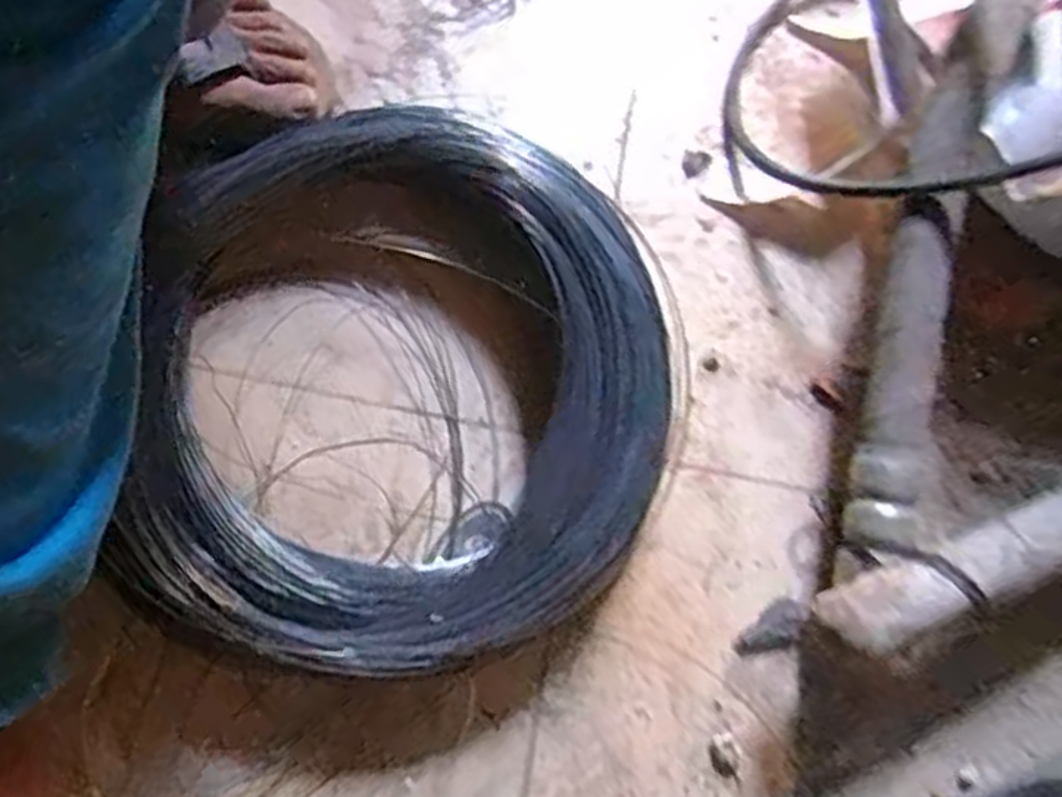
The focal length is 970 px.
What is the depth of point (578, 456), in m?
0.494
